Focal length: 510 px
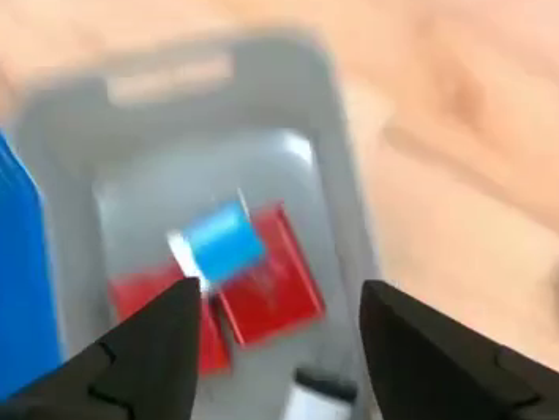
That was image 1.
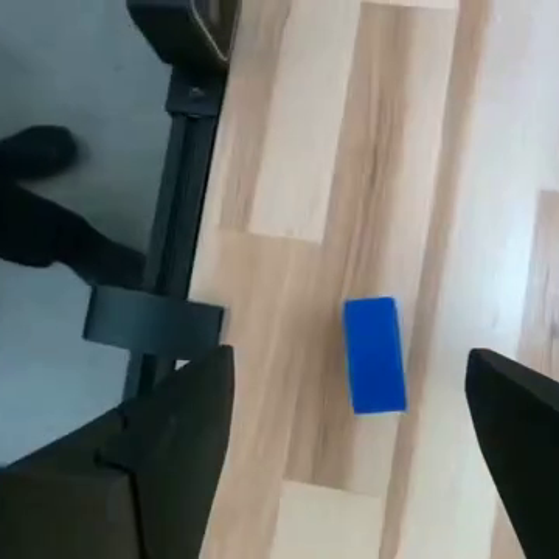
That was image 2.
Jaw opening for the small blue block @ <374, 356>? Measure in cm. 1.6 cm
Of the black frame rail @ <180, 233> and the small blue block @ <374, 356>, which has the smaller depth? The small blue block
